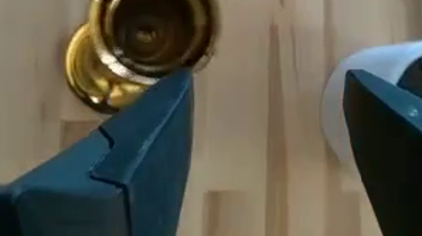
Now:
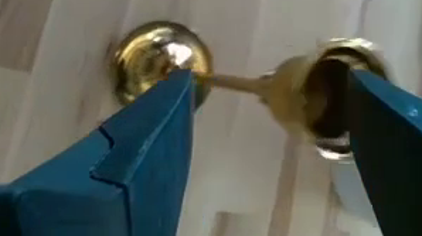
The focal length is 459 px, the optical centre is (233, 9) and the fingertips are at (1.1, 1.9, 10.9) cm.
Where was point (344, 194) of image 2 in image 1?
[342, 153]
